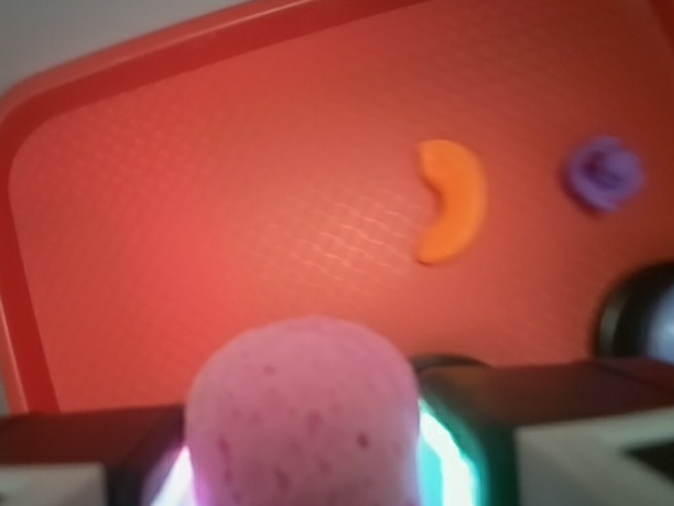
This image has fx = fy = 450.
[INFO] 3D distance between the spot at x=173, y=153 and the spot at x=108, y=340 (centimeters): 9.9
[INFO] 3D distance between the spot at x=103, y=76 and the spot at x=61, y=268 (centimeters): 9.9
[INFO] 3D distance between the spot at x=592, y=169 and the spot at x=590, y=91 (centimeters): 5.0
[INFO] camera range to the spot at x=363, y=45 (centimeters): 23.2
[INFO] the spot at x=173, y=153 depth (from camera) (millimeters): 222
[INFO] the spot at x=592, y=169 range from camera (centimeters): 21.6
